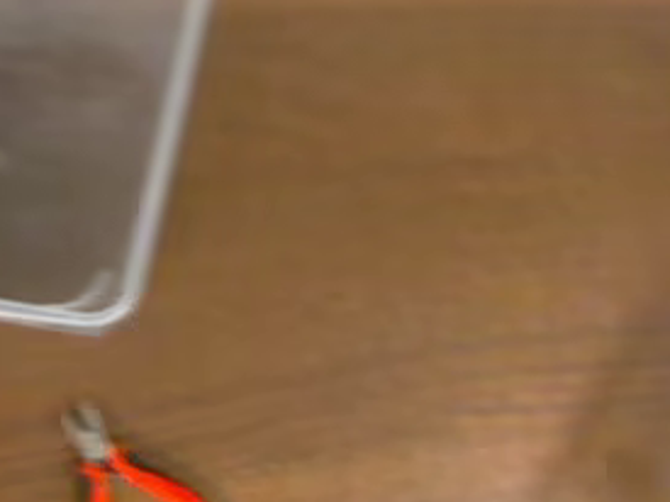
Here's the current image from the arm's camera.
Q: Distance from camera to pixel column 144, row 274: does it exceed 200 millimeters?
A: yep
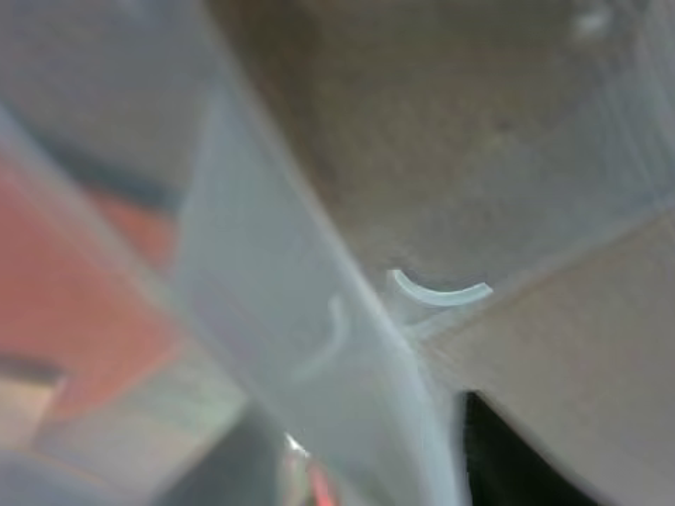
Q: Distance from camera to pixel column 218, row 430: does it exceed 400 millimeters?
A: nope
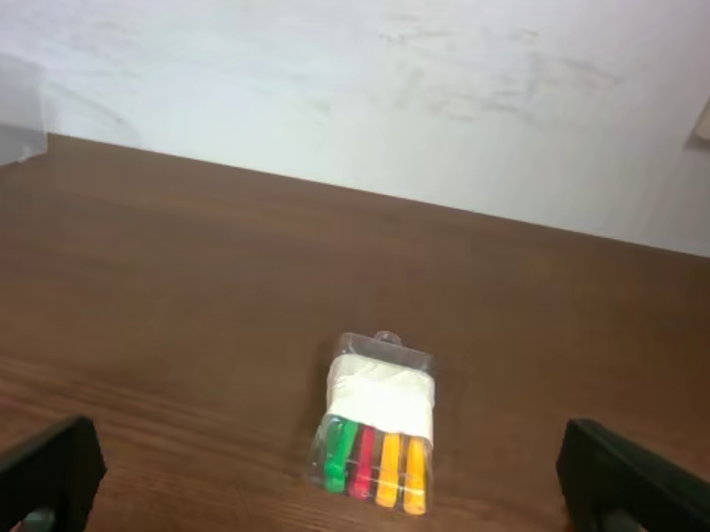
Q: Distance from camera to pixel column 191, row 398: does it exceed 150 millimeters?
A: yep
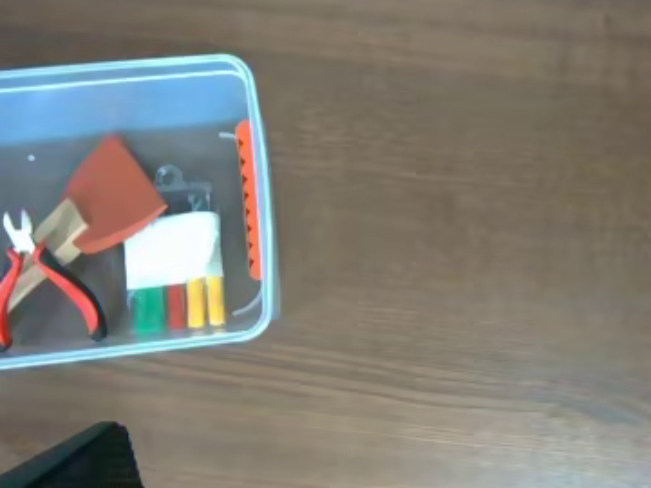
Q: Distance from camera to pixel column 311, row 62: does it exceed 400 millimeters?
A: yep
